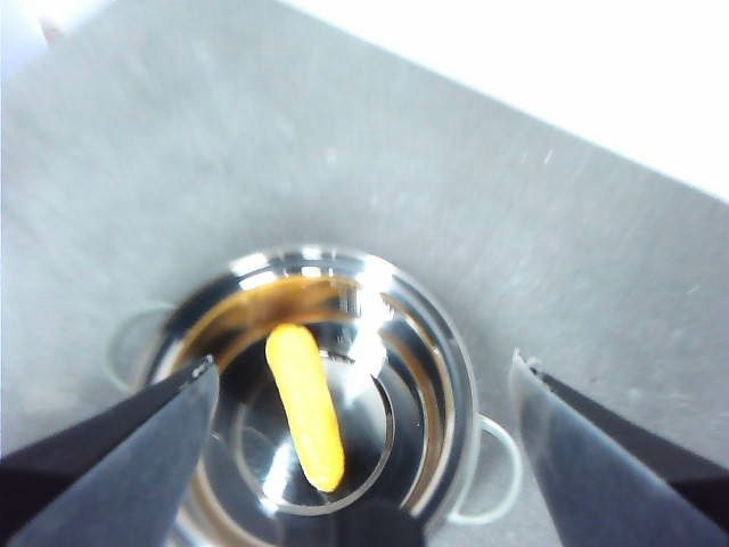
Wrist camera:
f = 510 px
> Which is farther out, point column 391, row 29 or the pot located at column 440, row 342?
point column 391, row 29
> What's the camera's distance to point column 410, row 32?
about 64.9cm
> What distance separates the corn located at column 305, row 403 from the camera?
about 38.9cm
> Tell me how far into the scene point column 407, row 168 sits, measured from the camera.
about 60.4cm
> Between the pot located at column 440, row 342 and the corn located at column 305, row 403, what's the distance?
about 11.2cm
